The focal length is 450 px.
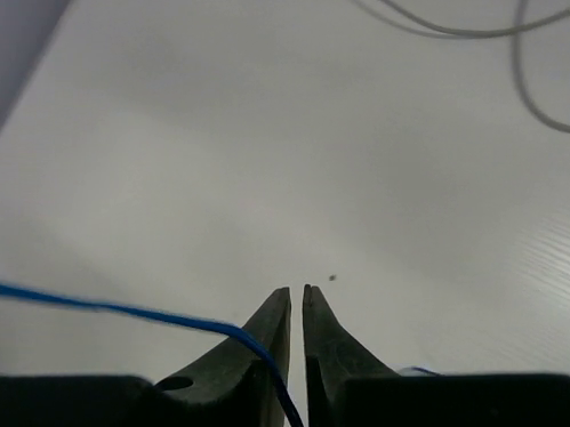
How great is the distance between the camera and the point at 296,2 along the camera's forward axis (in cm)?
44.1

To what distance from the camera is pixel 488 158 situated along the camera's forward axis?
31.9 centimetres

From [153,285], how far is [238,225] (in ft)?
0.329

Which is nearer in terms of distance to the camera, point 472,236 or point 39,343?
point 472,236

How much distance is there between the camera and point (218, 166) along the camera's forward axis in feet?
1.396

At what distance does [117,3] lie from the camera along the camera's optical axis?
564 mm

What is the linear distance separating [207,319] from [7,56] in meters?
0.488

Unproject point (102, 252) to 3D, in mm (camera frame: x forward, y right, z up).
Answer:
(460, -182, -40)

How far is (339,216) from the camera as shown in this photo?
35.8 cm

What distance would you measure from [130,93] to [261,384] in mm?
478

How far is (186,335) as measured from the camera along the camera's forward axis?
1.276ft

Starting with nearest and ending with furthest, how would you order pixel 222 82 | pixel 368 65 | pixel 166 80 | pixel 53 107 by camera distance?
pixel 368 65 → pixel 222 82 → pixel 166 80 → pixel 53 107

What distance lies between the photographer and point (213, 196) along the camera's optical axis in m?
0.419

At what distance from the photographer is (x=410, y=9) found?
383 mm

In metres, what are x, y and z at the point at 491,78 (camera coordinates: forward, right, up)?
(0.336, 0.156, 0.102)

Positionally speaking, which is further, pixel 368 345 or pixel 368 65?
pixel 368 65

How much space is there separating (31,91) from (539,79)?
57.2cm

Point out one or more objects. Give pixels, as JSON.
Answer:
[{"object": "thin blue cable", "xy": [117, 307]}]
